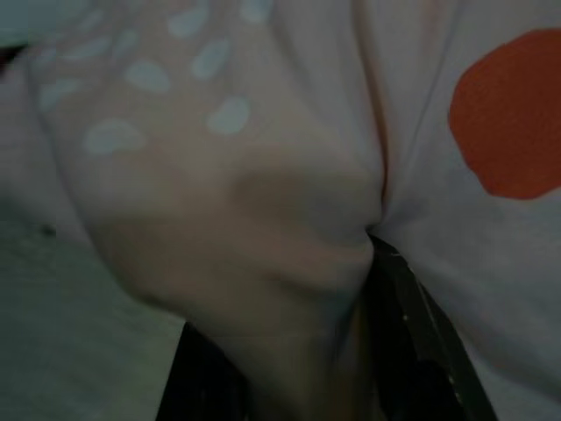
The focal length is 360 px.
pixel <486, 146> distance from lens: 8 centimetres.
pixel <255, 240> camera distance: 7 centimetres.
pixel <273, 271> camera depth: 7 centimetres.
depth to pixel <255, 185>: 7 centimetres.
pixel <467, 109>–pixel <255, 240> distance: 6 centimetres.
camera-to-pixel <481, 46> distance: 8 centimetres.
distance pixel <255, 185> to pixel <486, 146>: 5 centimetres.
